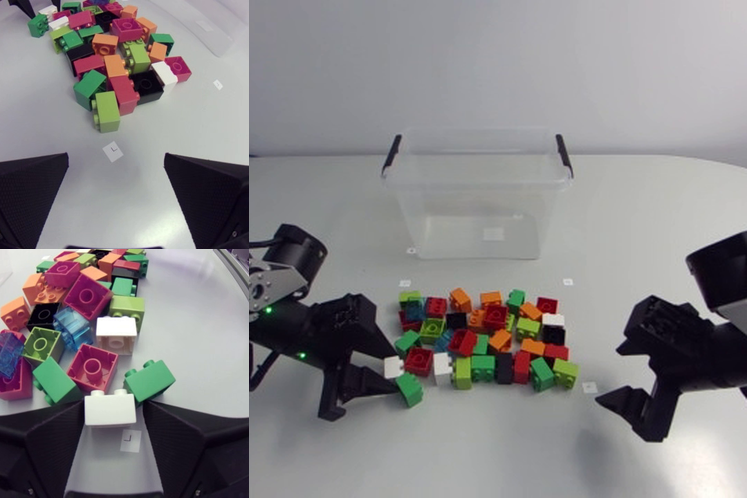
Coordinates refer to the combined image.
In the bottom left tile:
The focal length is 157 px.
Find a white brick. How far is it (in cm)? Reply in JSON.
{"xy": [109, 407], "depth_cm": 9.5}
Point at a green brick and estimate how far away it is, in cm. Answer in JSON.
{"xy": [149, 380], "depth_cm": 10.3}
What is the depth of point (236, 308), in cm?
19.2
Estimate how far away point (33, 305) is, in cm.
17.6
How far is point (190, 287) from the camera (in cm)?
20.4
